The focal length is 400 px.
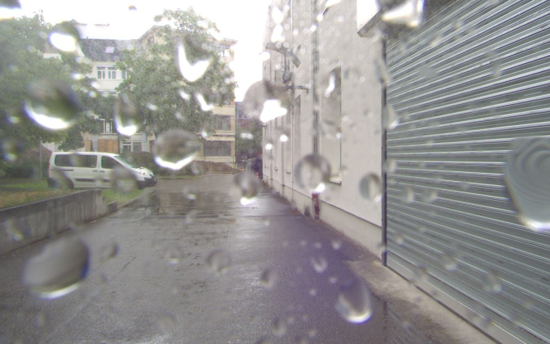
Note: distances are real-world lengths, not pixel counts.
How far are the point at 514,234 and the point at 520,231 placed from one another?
2.3 inches

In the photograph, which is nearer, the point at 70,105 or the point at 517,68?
the point at 517,68

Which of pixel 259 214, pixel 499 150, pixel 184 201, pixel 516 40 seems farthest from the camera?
pixel 184 201

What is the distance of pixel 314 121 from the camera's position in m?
10.1

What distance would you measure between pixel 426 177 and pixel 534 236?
1.64 m

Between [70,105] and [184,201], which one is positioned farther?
[184,201]

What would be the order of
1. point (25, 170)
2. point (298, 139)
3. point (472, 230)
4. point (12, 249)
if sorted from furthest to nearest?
point (25, 170) > point (298, 139) > point (12, 249) > point (472, 230)

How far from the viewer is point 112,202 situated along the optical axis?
13534 millimetres

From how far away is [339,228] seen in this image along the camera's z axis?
8.37 metres

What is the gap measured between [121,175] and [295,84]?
10.6 meters

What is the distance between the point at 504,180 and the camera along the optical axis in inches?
126

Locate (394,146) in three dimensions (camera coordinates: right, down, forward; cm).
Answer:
(161, -34, 543)

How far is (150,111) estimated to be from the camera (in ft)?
120

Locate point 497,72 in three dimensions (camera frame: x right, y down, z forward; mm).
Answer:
(1830, -781, 3277)

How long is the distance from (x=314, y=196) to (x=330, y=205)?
3.08 feet

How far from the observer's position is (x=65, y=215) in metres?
8.90

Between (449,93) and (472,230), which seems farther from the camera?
(449,93)

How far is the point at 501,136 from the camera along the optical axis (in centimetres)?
324

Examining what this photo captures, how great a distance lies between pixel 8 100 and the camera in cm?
967

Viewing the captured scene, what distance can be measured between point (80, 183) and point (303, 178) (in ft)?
41.3

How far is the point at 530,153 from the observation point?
9.73 feet

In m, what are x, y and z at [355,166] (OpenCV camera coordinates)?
(1.43, -0.10, 7.15)

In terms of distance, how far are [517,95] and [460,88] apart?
2.39ft
